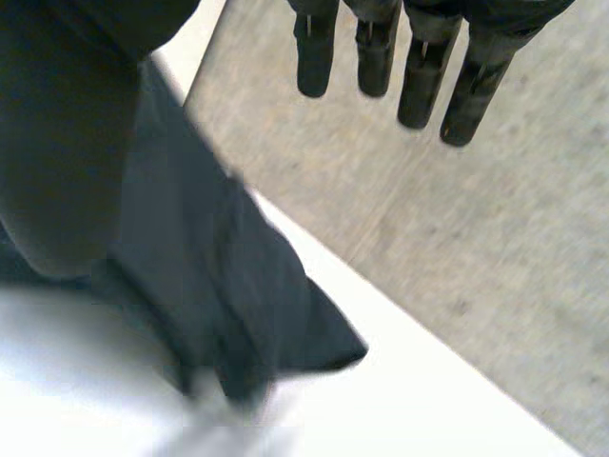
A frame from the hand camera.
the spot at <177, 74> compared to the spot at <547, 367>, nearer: spot at <547, 367>
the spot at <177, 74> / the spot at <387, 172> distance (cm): 56.7
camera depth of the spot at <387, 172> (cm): 68.9
